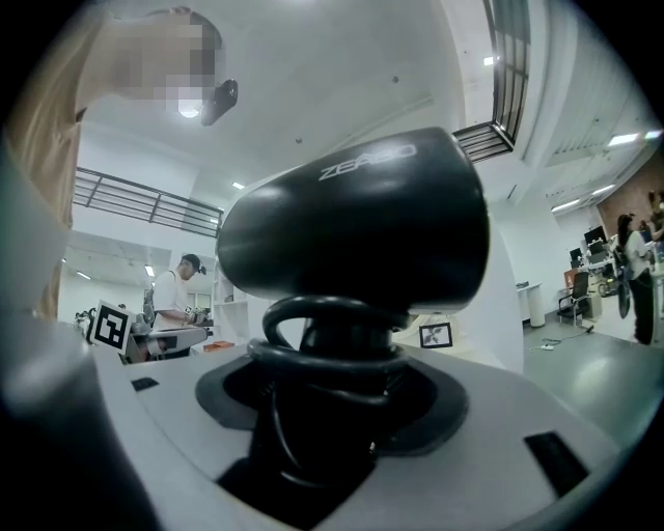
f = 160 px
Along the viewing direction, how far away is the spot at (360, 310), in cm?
Estimated at 6.8 centimetres.

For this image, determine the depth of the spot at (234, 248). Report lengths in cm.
Depth: 9.6 centimetres.

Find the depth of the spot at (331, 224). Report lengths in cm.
About 6.7 centimetres.

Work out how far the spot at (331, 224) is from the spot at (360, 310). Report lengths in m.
The distance is about 0.041 metres.

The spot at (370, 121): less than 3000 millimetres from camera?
No

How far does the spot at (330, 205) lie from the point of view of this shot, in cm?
I'd estimate 6.8 centimetres.

